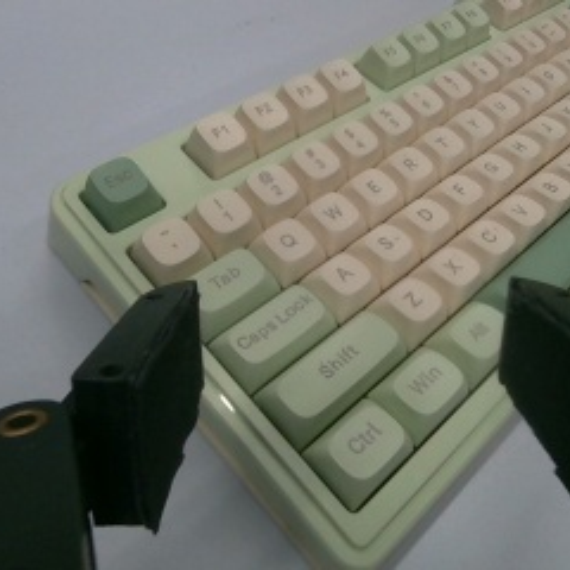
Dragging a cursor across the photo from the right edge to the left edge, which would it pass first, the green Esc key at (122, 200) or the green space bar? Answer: the green space bar
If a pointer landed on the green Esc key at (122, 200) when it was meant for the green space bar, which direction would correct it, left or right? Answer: right
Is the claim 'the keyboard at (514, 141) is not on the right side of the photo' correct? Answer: no
